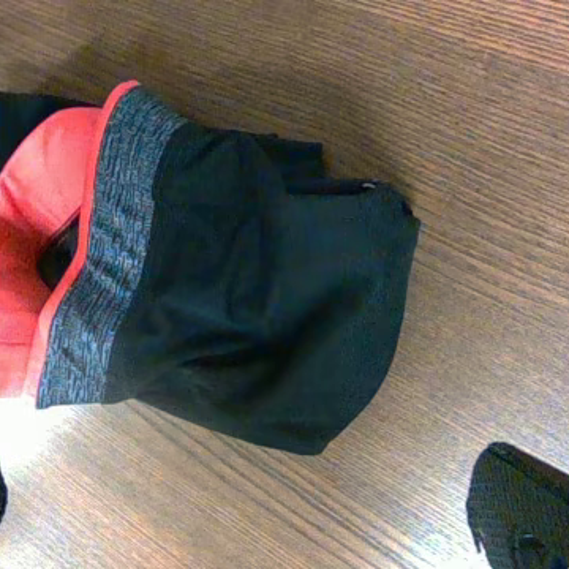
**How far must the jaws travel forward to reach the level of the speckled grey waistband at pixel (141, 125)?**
17.8 centimeters

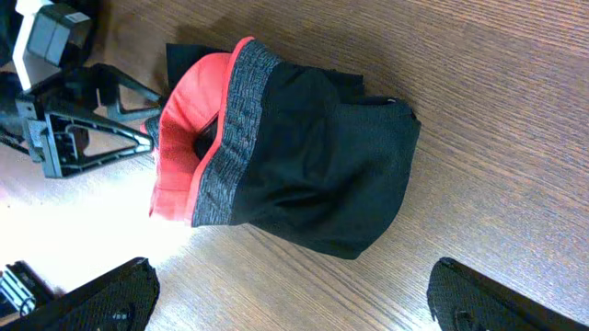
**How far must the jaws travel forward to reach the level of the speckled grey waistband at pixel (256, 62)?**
18.7 centimeters

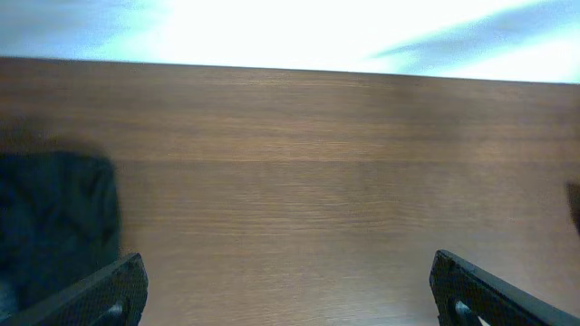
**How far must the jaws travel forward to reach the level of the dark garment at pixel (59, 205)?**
19.8 centimeters

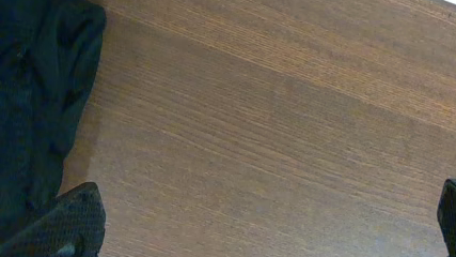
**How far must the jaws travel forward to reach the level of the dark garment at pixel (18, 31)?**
20.7 centimeters

